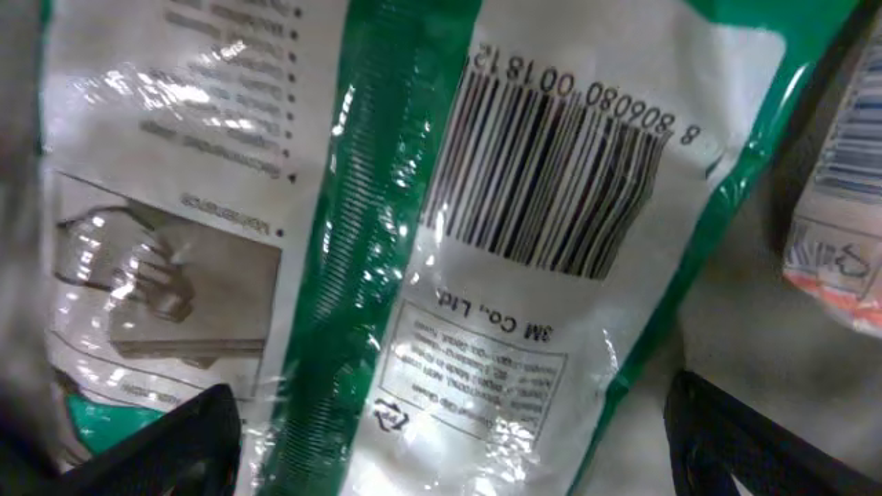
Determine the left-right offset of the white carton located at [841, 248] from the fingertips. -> Right 0.063 m.
